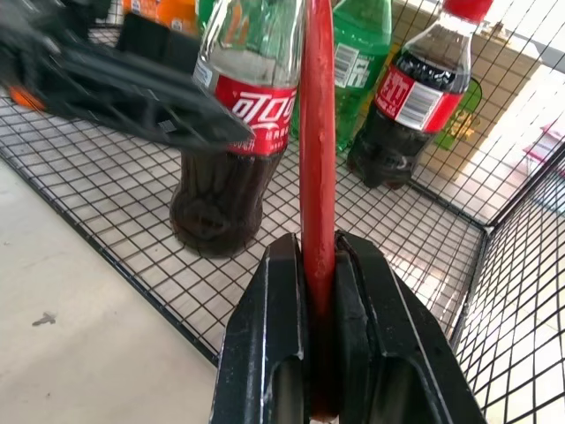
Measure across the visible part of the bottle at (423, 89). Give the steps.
True size ≈ 6.0 cm
Opposite edges: (387, 70), (455, 107)
Size in pixels = √((455 − 387)² + (107 − 70)²) = 77 px
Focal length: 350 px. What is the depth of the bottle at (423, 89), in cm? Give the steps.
Distance = focal length × true size ÷ size in pixels = 350 × 6.0 ÷ 77 = 27.3 cm
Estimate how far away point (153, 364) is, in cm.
15.8
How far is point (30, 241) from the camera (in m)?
0.186
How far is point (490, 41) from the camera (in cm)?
31.2
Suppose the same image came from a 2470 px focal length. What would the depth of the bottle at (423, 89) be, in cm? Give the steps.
Distance = focal length × true size ÷ size in pixels = 2470 × 6.0 ÷ 77 = 192.5 cm
